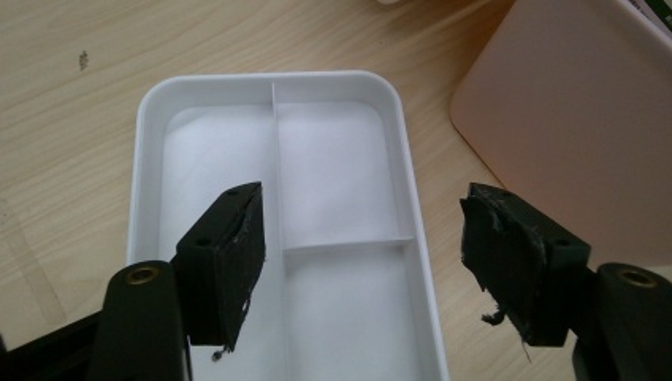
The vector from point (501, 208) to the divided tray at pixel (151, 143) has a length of 203 mm.
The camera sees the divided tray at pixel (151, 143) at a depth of 211 mm.
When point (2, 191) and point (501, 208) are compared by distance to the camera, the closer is point (501, 208).
